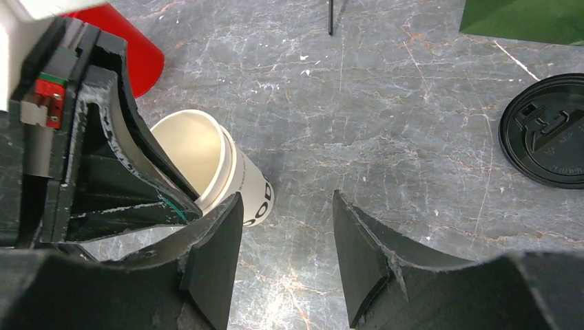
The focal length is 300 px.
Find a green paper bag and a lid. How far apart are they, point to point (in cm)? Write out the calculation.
Green paper bag: pixel (544, 20), depth ≈ 27.1 cm
Lid: pixel (542, 119), depth ≈ 24.7 cm
Offset in the image plane ≈ 9.7 cm
Depth offset = 27.1 - 24.7 = 2.4 cm
Total distance = √(offset in the image plane² + depth offset²) = √(9.7² + 2.4²) = 10.0 cm
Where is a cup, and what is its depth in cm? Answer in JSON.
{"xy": [209, 159], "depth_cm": 28.6}
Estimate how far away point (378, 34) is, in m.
0.358
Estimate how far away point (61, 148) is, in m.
0.119
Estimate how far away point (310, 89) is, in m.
0.363
